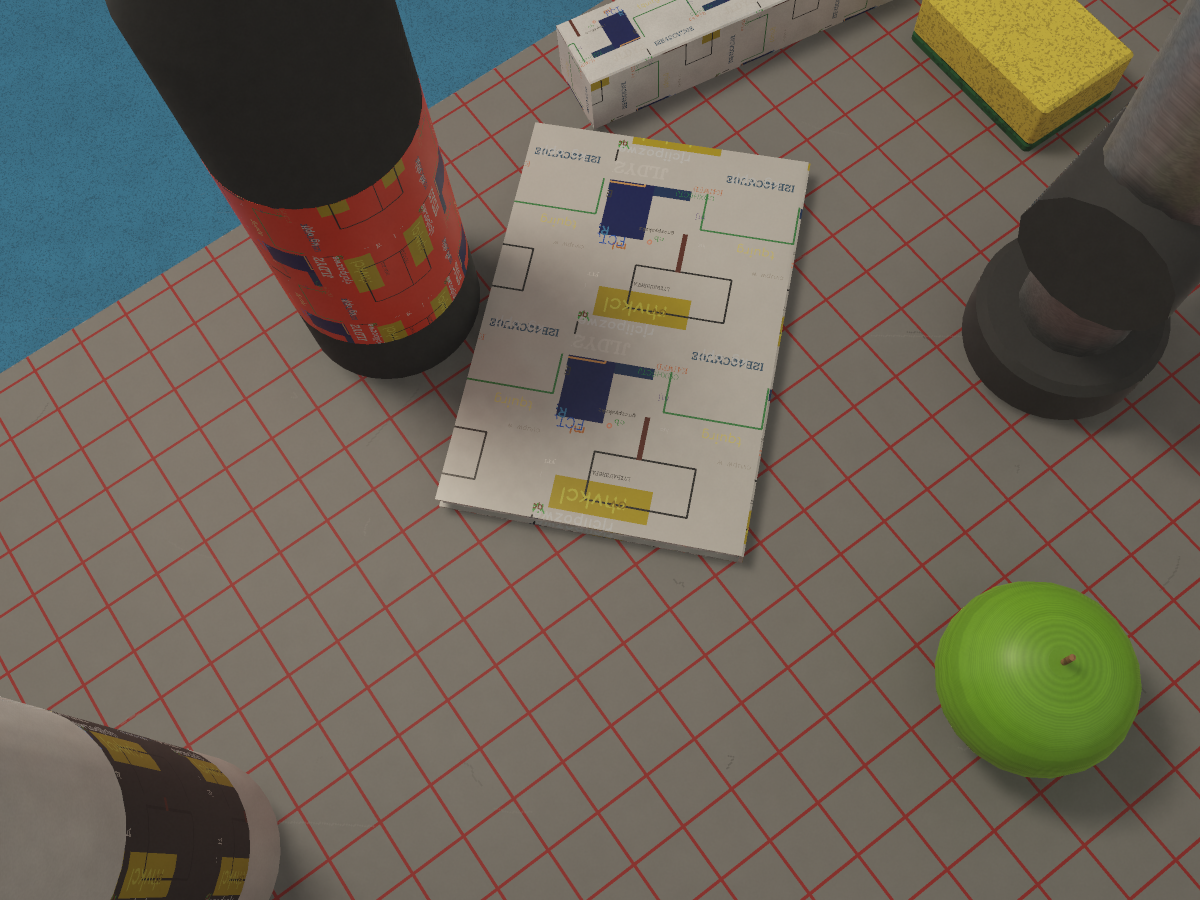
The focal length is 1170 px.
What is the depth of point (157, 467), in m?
0.565
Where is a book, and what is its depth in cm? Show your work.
Position in the image: (630, 342)
Edges: (485, 312), (776, 363)
Apparent size = sqrt((776 - 485)**2 + (363 - 312)**2) = 295 px
Actual size ~ 14.3 cm
Distance = focal length * actual size / apparent size = 1170 * 14.3 / 295 = 56.7 cm
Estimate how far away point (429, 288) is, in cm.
51.7
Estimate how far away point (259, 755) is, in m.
0.515
